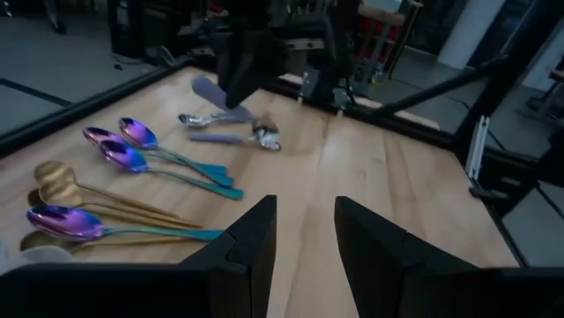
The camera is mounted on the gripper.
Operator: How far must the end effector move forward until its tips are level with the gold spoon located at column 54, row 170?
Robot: 0.217 metres
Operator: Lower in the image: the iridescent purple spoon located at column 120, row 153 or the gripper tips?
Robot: the gripper tips
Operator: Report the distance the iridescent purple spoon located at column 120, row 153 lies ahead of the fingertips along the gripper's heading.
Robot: 0.265 metres
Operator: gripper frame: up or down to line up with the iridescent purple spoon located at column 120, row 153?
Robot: down
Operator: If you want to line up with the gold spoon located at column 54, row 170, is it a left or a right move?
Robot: left
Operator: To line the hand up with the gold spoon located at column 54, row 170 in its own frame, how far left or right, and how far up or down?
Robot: left: 0.286 metres, then down: 0.070 metres
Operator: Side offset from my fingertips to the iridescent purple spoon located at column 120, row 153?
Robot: left: 0.231 metres
